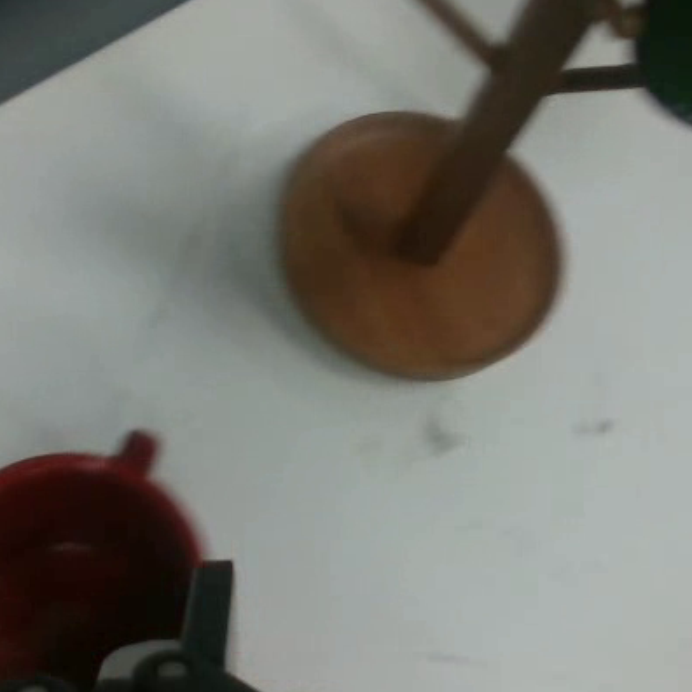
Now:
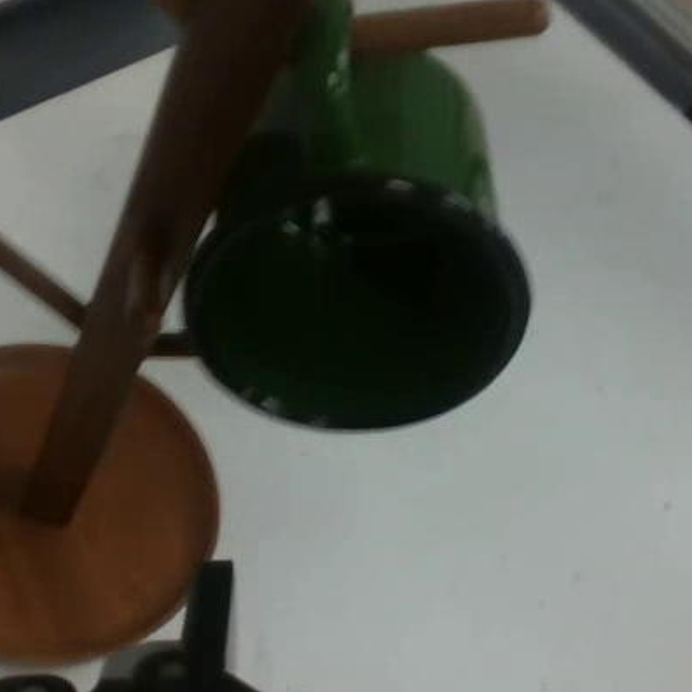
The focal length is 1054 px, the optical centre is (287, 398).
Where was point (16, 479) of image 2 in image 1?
[388, 227]
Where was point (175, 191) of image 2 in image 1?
out of view
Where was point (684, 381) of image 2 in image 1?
out of view
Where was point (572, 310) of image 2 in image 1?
out of view
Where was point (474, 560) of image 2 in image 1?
out of view
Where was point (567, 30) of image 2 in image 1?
out of view
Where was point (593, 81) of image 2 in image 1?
out of view
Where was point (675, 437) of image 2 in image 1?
out of view
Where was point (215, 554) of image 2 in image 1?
[557, 297]
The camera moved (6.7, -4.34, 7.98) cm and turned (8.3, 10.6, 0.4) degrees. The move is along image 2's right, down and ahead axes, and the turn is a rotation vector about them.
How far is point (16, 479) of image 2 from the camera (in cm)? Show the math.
Match in image 1: (388, 227)
Lens distortion: small
With the camera's turn undone = (388, 227) rotated by (-8.3, -10.6, -0.4) degrees = (191, 382)
Parallax in x = 191 - 16 = 175 px
Pixels from centre = 191 - 287 = -96 px
Depth = (focal length × move right - pixels from centre × move ahead) / parallax = (1054 × 6.7 - (-96) × 7.98) / 175 = (7061.8 - (-766.08)) / 175 = 7827.88 / 175 = 44.7 cm
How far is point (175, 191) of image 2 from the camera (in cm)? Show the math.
Match in image 1: out of view, so can't triangulate
Estimated depth ≈ 27.8 cm
